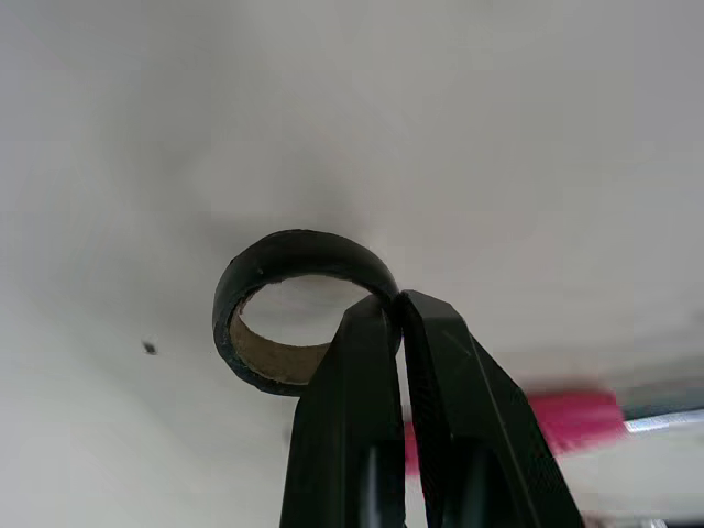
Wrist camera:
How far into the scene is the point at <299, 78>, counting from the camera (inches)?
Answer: About 3.2 in
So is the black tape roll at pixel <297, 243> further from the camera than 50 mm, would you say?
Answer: Yes
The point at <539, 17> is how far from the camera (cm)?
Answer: About 7.2 cm
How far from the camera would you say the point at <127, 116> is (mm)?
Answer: About 90 mm
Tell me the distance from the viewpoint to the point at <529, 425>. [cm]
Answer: About 6.2 cm
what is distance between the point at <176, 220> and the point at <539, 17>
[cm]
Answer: About 8.5 cm
